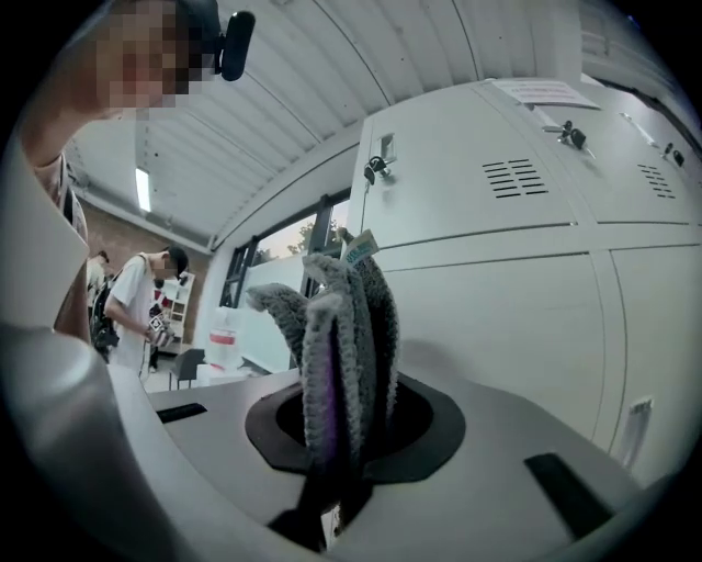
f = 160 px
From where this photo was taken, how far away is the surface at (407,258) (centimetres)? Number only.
17.9
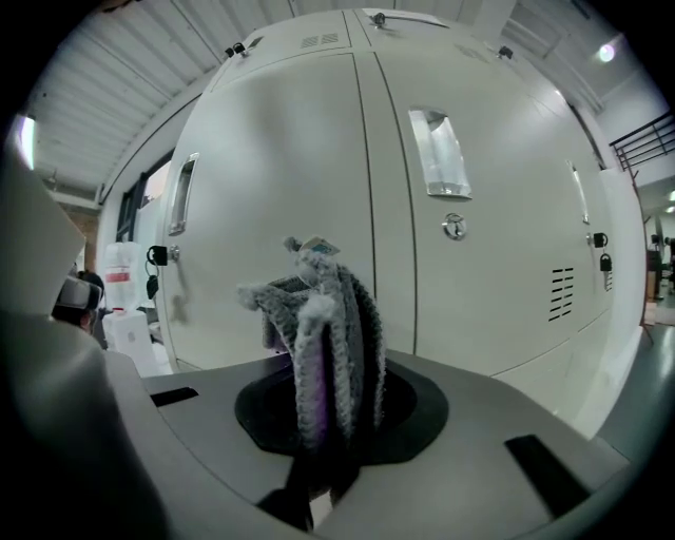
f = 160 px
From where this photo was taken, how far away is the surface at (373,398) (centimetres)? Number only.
6.7
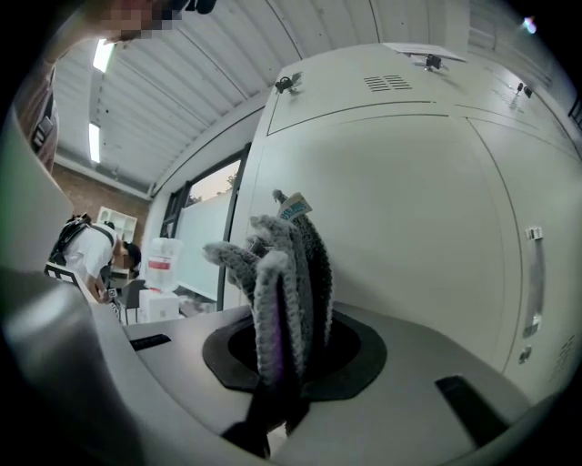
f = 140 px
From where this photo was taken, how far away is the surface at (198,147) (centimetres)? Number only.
155.1
